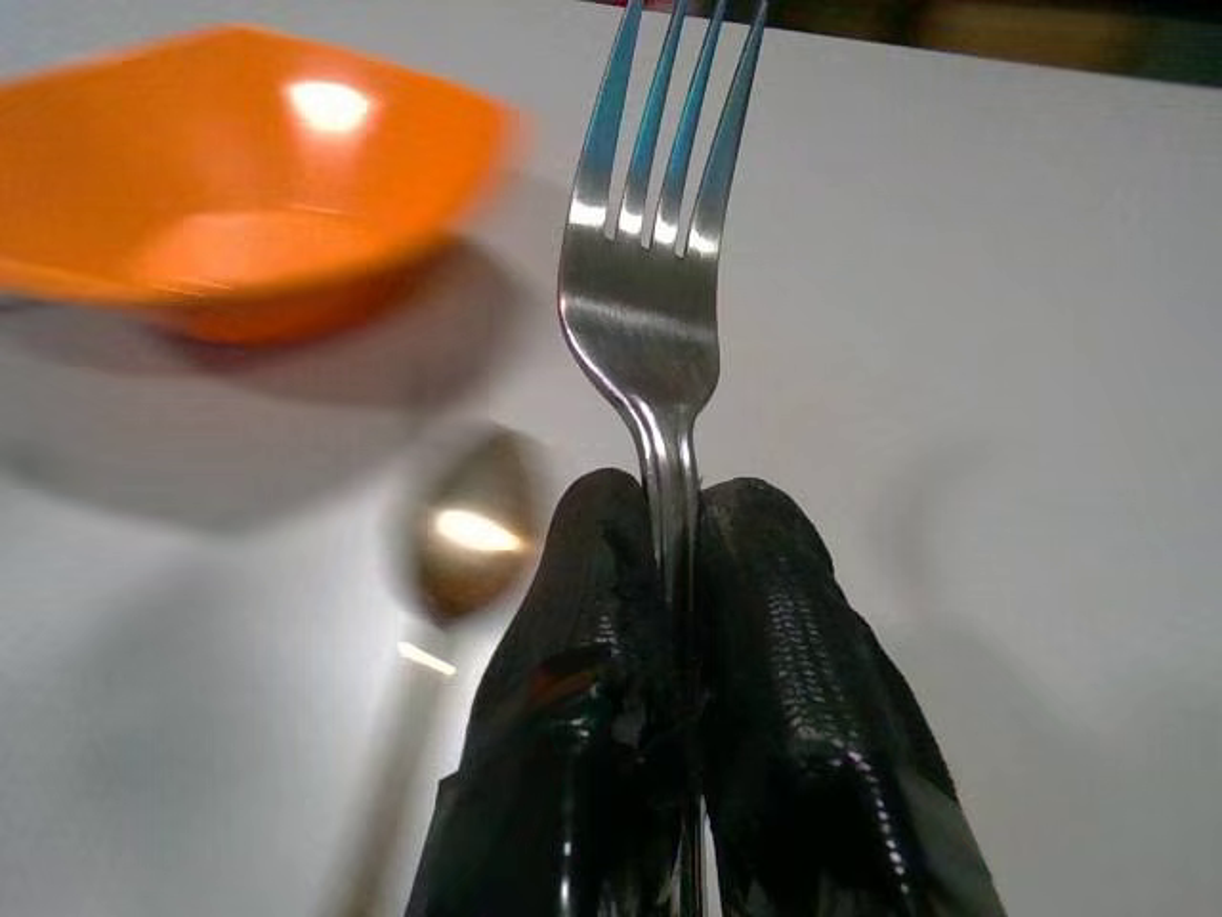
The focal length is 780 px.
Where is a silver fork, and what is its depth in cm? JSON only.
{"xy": [638, 287], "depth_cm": 11.9}
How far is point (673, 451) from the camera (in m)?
0.103
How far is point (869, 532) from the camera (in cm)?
25.1
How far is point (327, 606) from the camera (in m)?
0.214
